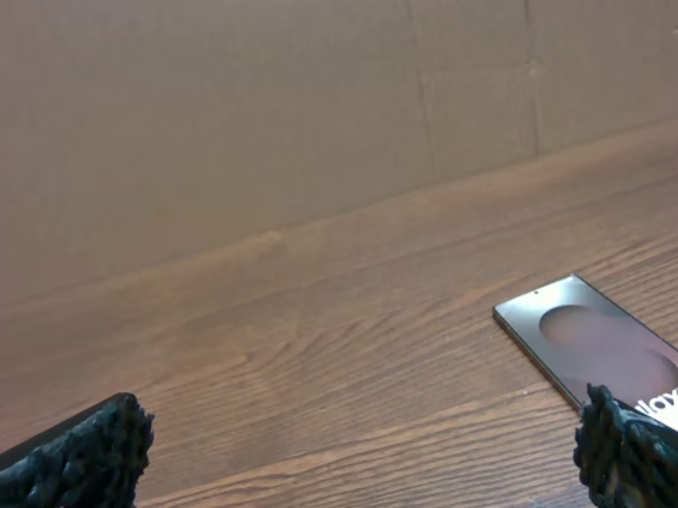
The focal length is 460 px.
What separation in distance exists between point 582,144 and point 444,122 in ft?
0.653

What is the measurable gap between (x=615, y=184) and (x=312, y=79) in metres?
0.369

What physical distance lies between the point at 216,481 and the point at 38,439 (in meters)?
0.257

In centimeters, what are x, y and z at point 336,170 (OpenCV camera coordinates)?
(-0.1, -11.0, 60.5)

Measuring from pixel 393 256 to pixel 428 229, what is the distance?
6.0 cm

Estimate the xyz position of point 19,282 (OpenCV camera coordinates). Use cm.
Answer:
(-42.6, 3.9, 63.8)

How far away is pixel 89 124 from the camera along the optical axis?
557mm

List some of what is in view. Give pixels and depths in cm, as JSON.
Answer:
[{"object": "phone", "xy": [622, 359], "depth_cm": 28.0}]

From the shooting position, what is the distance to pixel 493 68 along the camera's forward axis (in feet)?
1.853

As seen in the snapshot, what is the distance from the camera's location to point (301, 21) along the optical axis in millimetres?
528

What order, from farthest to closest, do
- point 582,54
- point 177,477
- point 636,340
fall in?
point 582,54, point 177,477, point 636,340

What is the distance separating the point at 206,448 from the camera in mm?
328

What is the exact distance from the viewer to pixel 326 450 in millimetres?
297

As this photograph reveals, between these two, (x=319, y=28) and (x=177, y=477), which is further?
(x=319, y=28)

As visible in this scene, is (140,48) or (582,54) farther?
(582,54)

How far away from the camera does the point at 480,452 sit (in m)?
0.265

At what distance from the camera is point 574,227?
17.29 inches

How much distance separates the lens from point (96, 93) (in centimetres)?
54.3
